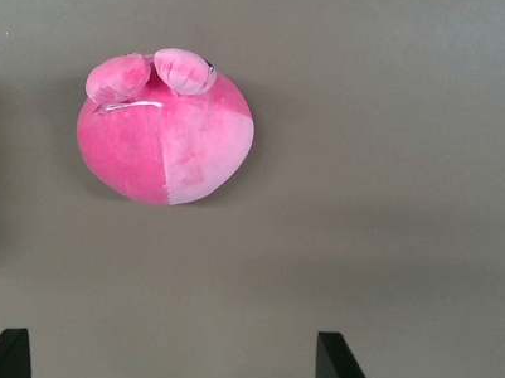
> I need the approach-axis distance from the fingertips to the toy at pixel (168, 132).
about 305 mm
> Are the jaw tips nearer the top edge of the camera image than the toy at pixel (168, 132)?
no
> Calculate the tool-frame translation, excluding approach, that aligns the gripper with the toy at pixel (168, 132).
left by 27 mm, up by 57 mm
